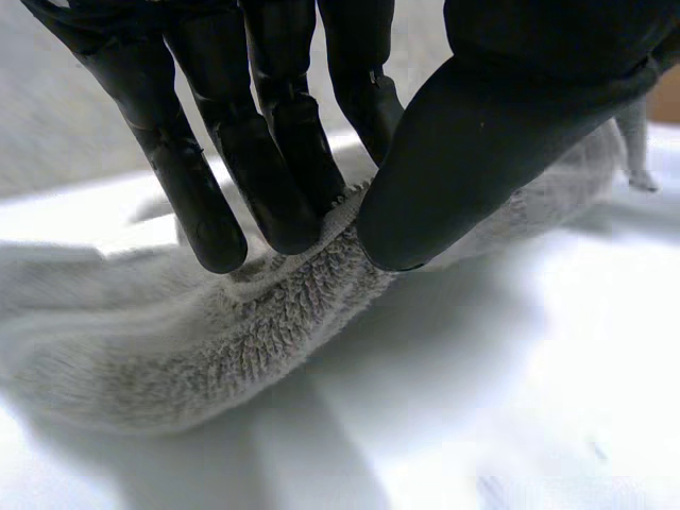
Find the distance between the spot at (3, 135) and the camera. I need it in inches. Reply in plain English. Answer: 22.6 in, roughly.
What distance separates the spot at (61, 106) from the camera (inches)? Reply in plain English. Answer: Its depth is about 23.2 in.
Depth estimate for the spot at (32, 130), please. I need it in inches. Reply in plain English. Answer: Close to 23.1 in.
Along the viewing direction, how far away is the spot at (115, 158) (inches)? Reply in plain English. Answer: The depth is 25.5 in.
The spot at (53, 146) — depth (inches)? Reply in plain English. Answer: About 23.8 in.
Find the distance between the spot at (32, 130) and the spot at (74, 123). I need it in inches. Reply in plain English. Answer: roughly 2.1 in
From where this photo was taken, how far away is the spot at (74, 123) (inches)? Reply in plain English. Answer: I'd say 23.9 in.
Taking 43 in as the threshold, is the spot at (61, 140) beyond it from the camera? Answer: no
